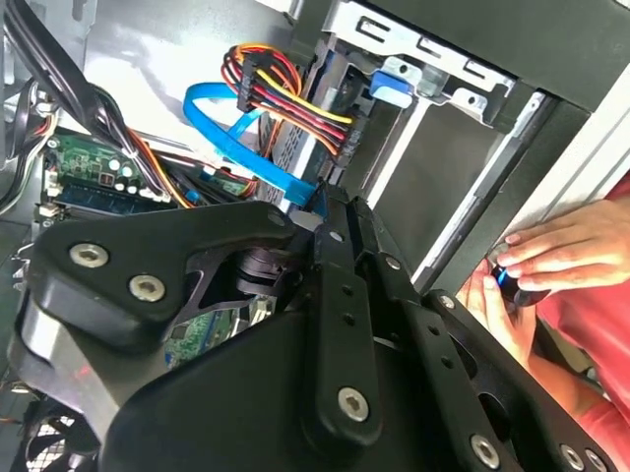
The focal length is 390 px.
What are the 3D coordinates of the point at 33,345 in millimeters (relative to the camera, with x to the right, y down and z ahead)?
(-50, 20, 69)

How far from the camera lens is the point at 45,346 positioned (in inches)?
2.68

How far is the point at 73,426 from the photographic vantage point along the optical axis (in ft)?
1.089

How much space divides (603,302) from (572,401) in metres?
0.175

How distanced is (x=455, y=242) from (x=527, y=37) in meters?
0.094

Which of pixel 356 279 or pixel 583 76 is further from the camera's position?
pixel 583 76

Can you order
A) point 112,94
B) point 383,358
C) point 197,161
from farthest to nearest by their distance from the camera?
point 112,94 → point 197,161 → point 383,358

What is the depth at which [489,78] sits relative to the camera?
15.4 cm

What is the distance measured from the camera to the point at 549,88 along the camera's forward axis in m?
0.155

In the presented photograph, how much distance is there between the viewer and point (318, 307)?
8.2cm

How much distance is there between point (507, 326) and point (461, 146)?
29.5cm

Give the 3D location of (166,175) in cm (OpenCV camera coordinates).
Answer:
(-9.7, -3.9, 25.8)

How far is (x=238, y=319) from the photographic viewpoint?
0.326 meters

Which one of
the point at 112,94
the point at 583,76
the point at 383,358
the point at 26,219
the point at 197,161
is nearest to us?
the point at 383,358

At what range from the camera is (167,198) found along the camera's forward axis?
0.297 m

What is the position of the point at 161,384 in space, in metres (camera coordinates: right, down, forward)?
(-0.023, 0.023, 0.059)

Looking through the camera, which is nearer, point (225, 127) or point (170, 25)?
point (170, 25)

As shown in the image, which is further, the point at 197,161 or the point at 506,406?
the point at 197,161

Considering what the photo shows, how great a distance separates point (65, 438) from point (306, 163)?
0.323 metres

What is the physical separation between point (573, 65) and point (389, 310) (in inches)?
5.04

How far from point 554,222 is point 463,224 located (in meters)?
0.297

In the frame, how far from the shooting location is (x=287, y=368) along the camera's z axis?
0.072 m

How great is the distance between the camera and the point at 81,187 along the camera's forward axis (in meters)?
0.299
